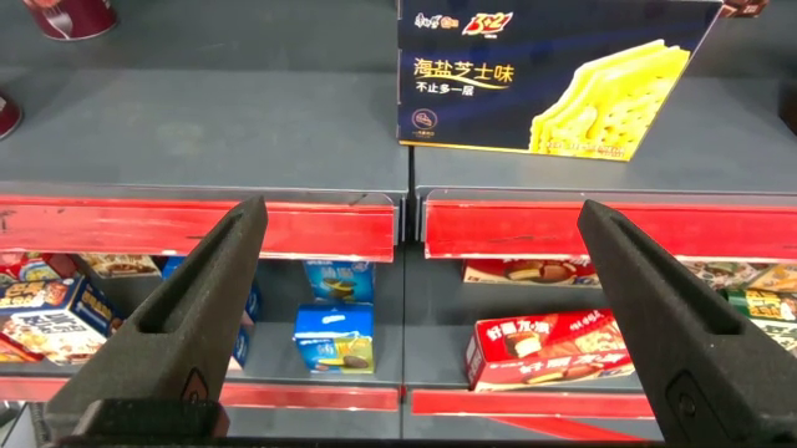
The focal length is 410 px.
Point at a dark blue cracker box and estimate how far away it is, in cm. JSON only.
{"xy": [333, 331], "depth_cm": 50.1}
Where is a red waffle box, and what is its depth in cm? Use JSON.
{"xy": [529, 350], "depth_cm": 50.5}
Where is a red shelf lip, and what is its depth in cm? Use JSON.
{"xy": [51, 224], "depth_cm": 27.0}
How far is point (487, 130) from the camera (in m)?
0.267
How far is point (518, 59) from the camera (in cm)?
22.8
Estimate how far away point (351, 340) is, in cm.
50.6
